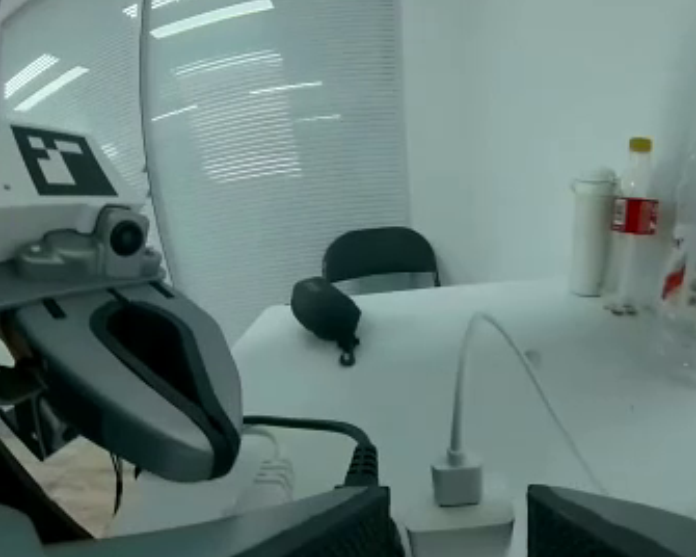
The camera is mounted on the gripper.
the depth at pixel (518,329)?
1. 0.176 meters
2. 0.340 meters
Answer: 2
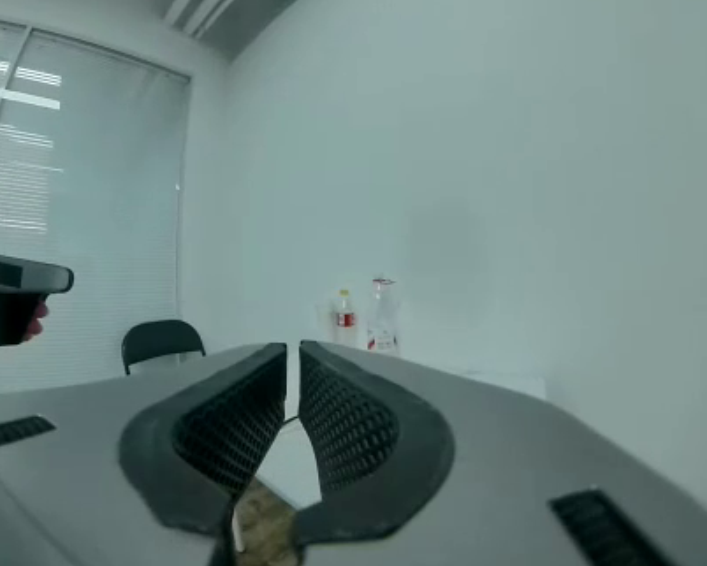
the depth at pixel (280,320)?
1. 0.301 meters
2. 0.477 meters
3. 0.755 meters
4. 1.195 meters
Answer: 4
